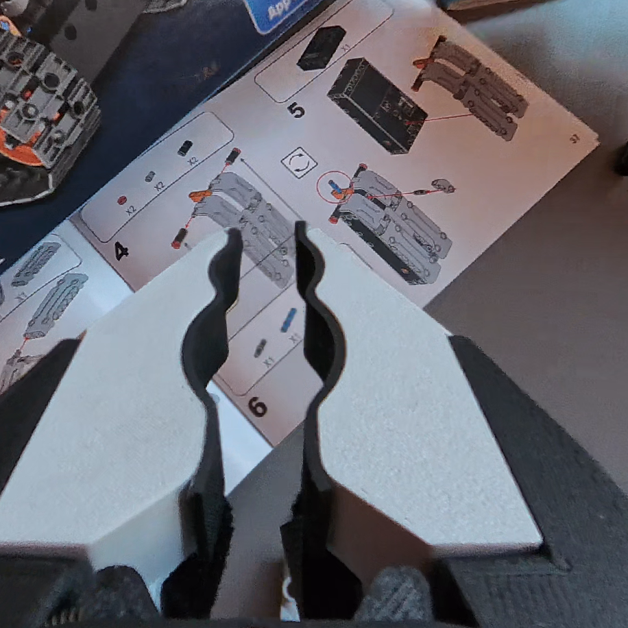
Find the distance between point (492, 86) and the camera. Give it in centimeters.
23.8 cm.

